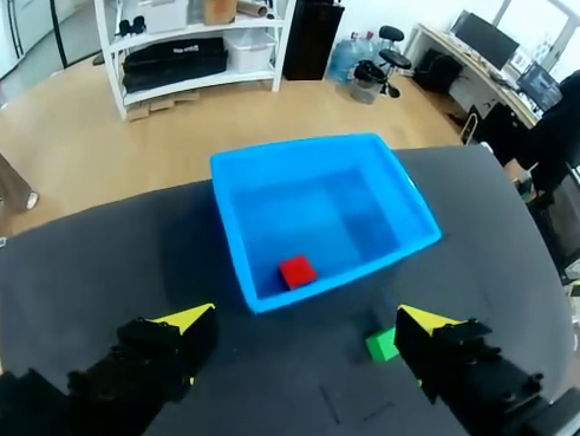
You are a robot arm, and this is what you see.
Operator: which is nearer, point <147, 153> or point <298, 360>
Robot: point <298, 360>
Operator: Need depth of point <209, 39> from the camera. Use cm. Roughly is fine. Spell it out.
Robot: one hundred thirty-three centimetres
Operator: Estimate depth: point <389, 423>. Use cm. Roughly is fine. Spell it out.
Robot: twenty centimetres
